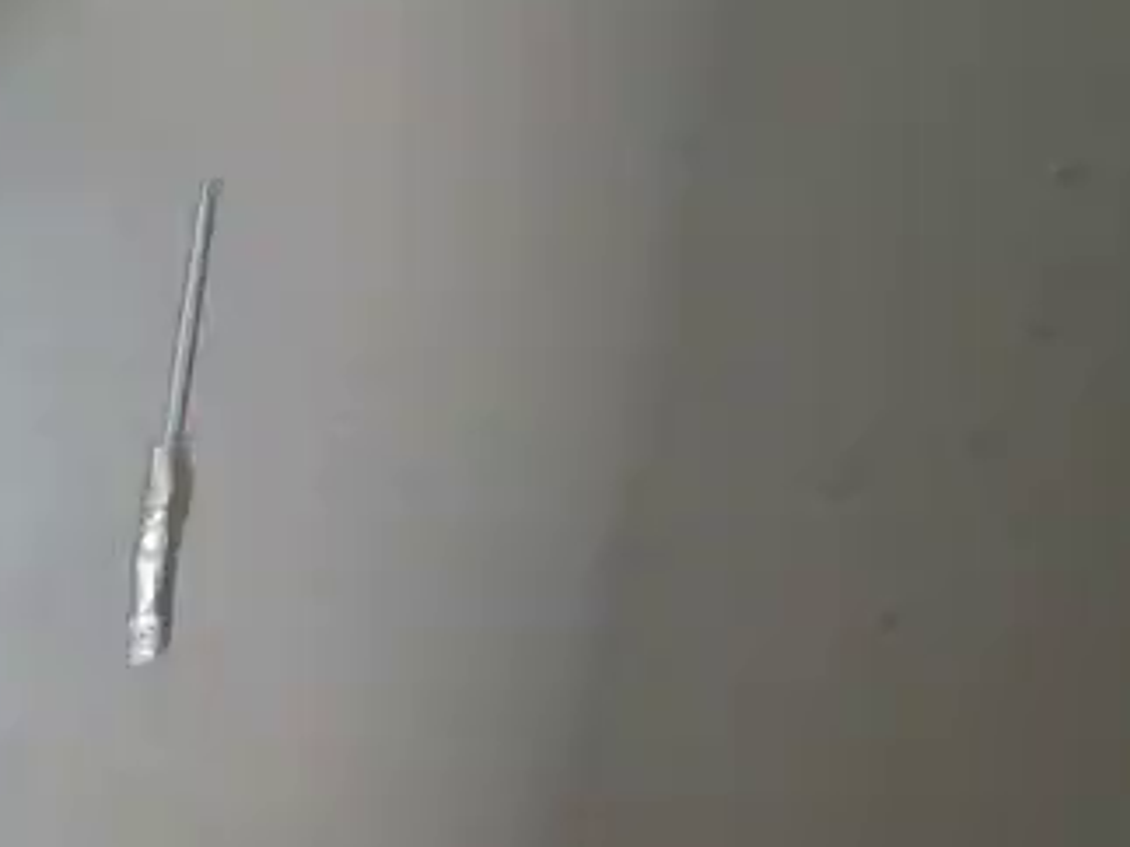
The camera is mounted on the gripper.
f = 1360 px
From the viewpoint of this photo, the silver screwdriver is 54.9 centimeters away.
